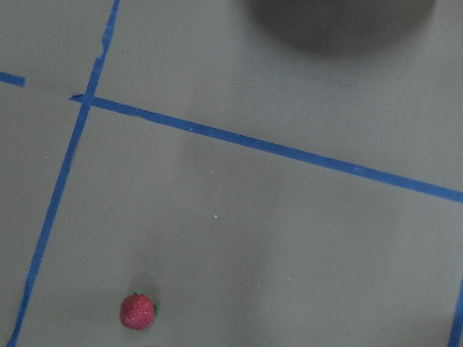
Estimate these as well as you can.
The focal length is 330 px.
Could you tell me whether the strawberry would fit into a gap 1.3 cm wide?
A. Yes
B. No
B
The strawberry — depth?
A. 29.8 cm
B. 108.4 cm
C. 206.6 cm
D. 56.9 cm
A
